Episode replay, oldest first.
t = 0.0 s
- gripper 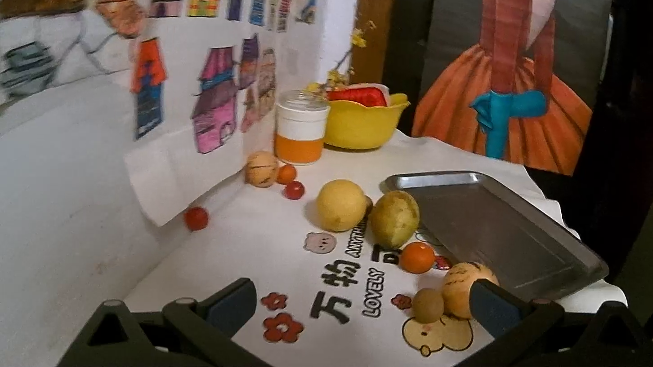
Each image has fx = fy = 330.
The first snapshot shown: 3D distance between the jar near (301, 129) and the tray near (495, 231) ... 32.4 cm
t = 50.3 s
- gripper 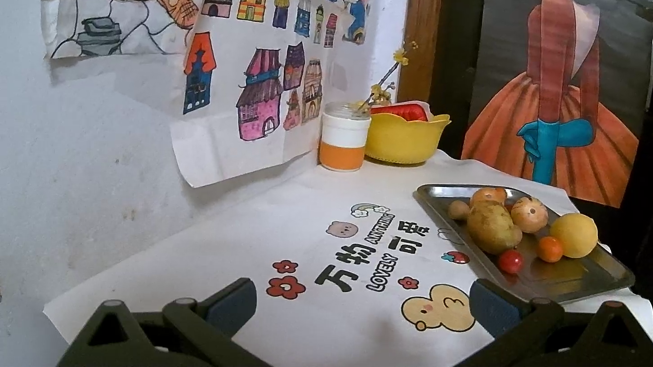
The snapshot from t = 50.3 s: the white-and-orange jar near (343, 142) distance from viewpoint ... 55.2 cm
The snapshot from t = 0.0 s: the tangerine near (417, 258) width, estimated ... 3.4 cm
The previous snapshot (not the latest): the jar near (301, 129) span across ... 8.1 cm
